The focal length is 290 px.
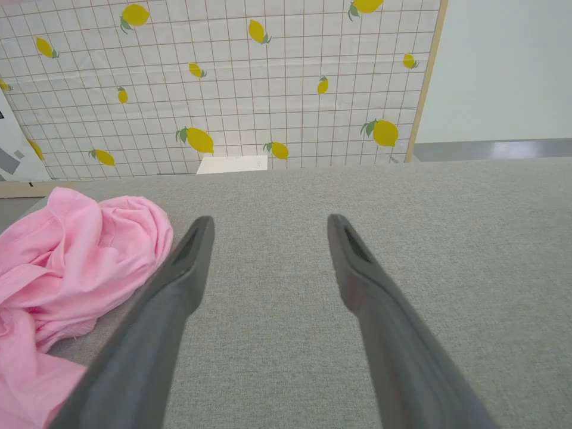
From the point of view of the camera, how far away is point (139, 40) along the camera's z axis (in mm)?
711

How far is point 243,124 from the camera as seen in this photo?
2.875 ft

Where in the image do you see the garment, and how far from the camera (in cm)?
(35, 304), 18.6 cm

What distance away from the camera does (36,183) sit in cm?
97.2

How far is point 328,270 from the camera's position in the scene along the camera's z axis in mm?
275

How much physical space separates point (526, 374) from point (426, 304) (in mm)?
74

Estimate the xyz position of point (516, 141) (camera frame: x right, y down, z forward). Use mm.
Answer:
(902, -287, 1176)

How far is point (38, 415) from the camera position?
15.1 centimetres

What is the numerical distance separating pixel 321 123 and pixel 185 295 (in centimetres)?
87.5

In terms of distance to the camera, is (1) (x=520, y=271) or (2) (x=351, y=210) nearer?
(1) (x=520, y=271)

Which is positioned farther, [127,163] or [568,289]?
[127,163]

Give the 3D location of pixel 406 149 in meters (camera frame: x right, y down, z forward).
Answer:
(0.382, -0.209, 0.954)

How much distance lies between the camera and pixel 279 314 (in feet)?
0.788

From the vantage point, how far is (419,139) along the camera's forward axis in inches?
44.94

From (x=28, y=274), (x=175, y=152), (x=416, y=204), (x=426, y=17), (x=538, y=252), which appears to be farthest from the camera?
(x=175, y=152)

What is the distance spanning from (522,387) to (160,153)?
0.973 metres

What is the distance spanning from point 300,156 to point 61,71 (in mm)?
748

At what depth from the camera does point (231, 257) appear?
11.33 inches
